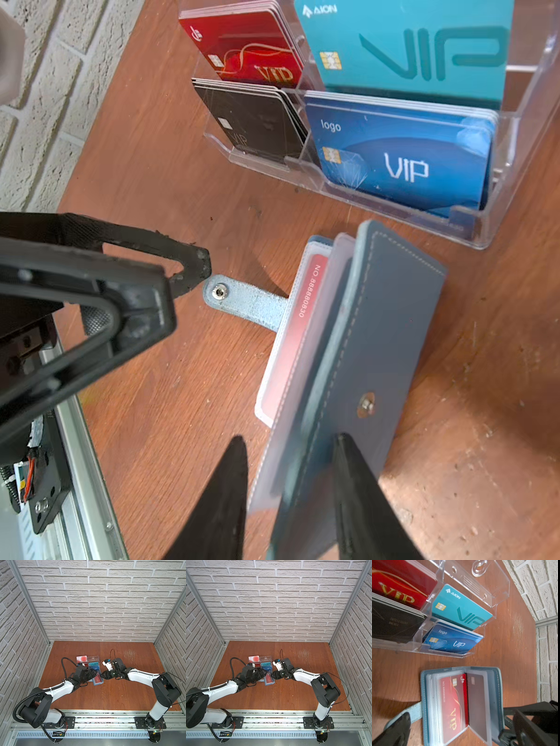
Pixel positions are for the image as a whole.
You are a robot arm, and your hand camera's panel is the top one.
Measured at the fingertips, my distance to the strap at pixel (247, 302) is 12 cm.
